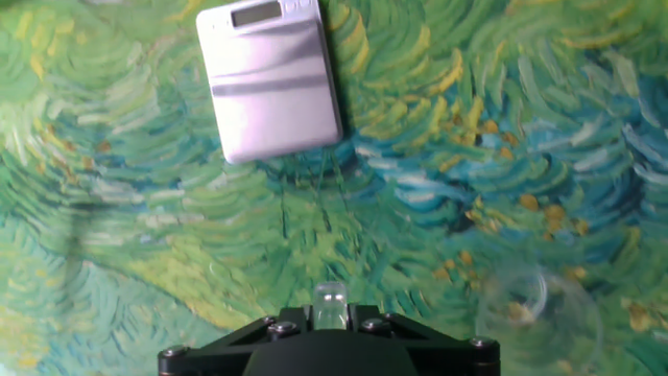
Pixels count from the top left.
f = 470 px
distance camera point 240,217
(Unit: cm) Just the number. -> 41.5
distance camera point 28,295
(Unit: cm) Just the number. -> 45.2
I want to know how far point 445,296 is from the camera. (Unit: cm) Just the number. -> 39.3
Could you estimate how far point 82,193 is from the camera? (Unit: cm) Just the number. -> 43.3
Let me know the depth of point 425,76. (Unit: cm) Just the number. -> 38.5
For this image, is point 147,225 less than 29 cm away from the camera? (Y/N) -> N
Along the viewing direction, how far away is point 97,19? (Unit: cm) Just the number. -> 42.4
